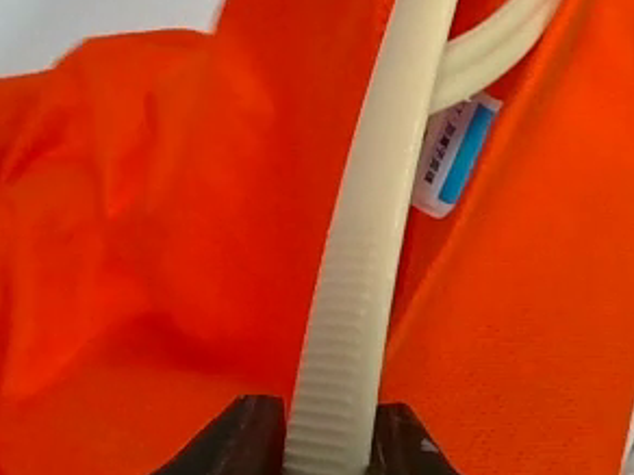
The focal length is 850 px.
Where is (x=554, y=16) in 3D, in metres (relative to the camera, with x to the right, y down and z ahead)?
(0.047, -0.043, 0.170)

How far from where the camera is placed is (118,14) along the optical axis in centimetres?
44.8

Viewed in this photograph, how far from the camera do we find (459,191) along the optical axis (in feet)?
0.545

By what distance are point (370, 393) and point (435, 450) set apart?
0.048 feet

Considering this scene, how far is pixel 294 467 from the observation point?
0.393 feet

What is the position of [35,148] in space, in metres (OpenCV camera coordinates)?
(-0.119, -0.037, 0.369)

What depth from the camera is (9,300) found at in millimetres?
349

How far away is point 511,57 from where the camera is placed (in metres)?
0.165

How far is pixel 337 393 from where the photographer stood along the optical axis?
122 mm

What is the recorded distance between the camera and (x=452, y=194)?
0.166 meters

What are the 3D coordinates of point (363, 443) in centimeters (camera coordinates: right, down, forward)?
(0.7, 3.0, 11.9)

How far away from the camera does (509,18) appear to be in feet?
0.537

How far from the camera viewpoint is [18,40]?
17.14 inches
